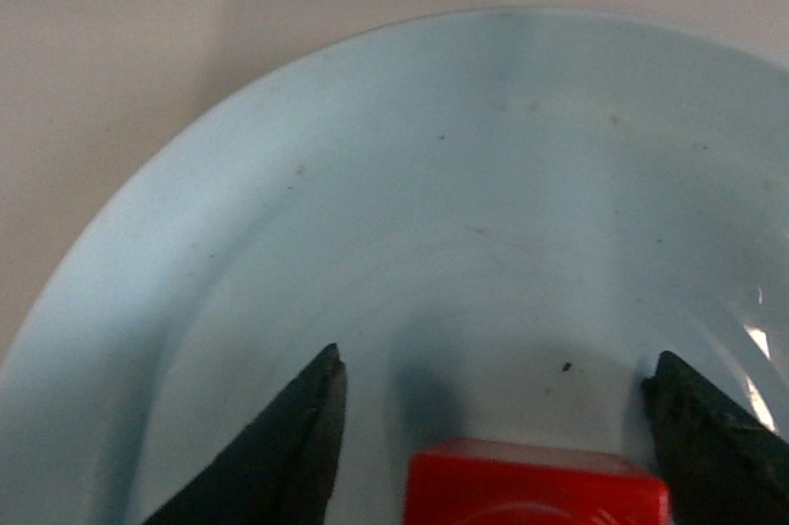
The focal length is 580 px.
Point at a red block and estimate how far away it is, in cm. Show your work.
Pixel: (535, 511)
Endpoints: (406, 508), (670, 508)
Span in the image = 670 − 406 = 264 px
True span ≈ 3.5 cm
Distance = focal length × true span / span in the image = 580 × 3.5 / 264 = 7.7 cm
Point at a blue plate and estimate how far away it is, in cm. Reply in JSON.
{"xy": [403, 163], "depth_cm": 11.9}
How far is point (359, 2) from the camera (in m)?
0.142
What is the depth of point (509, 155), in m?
0.116
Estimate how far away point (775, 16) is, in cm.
12.4
